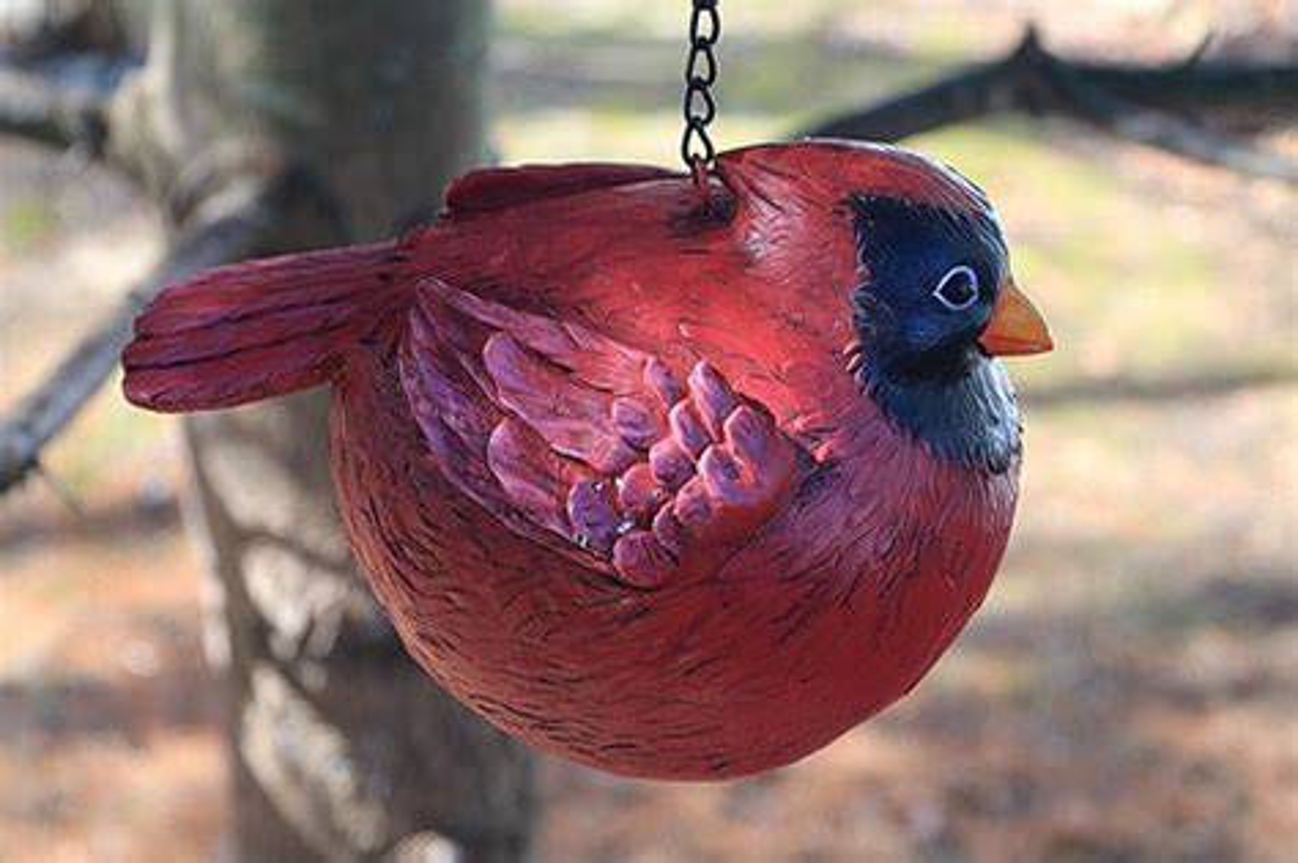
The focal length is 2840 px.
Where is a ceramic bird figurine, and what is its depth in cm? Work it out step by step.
Location: (650, 436)
Endpoints: (132, 387), (1011, 469)
Size in the image = √((1011 - 132)² + (469 - 387)²) = 883 px
Physical size ≈ 19.0 cm
Depth = focal length · physical size / size in the image = 2840 · 19.0 / 883 = 61.1 cm
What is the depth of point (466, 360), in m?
0.609
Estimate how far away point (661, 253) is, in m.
0.623
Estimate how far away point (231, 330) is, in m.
0.639
